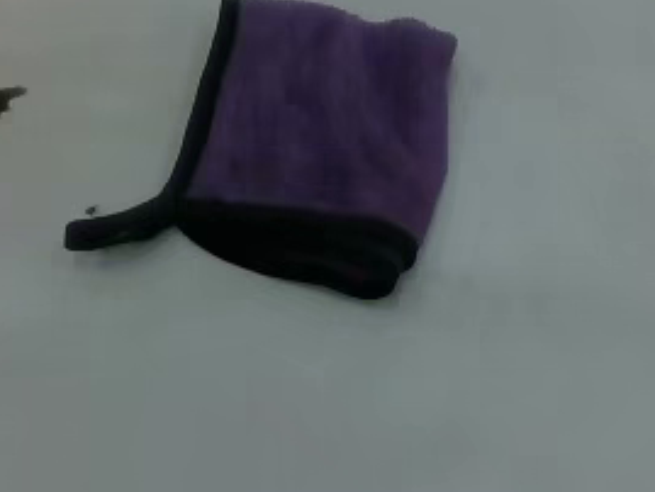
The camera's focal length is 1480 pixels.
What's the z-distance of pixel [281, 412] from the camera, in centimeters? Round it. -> 53
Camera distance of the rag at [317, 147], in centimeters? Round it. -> 58
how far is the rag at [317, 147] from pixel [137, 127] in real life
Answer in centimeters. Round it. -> 8
